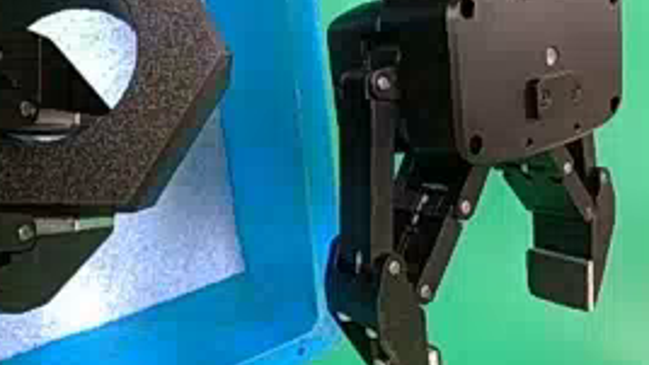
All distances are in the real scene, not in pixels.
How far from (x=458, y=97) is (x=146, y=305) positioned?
0.272m

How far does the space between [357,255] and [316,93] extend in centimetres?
13.9

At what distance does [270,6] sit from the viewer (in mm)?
266

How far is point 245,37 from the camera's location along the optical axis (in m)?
0.291

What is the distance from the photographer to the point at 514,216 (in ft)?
1.784

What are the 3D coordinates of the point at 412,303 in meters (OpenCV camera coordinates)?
(0.026, 0.035, 0.153)

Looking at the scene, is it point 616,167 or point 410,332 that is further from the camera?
point 616,167

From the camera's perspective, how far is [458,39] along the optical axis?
0.129 meters

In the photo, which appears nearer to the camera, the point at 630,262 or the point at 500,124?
the point at 500,124

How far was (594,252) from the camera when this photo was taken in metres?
0.201

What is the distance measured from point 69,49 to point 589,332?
67.7 centimetres

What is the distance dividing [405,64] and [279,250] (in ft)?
0.659

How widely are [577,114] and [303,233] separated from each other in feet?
0.553

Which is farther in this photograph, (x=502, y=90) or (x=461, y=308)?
(x=461, y=308)

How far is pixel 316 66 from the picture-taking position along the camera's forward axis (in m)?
0.269

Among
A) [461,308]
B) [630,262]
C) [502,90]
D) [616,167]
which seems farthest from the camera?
[630,262]

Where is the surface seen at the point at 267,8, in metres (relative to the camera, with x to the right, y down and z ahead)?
(-0.029, -0.090, 0.268)

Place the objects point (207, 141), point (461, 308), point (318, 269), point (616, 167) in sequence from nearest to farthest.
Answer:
1. point (318, 269)
2. point (207, 141)
3. point (461, 308)
4. point (616, 167)

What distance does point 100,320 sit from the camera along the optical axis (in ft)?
1.058

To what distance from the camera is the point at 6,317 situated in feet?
0.964

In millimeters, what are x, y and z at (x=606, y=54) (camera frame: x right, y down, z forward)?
(90, -41, 165)

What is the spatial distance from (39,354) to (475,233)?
38.2 cm

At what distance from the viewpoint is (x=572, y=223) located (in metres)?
0.203
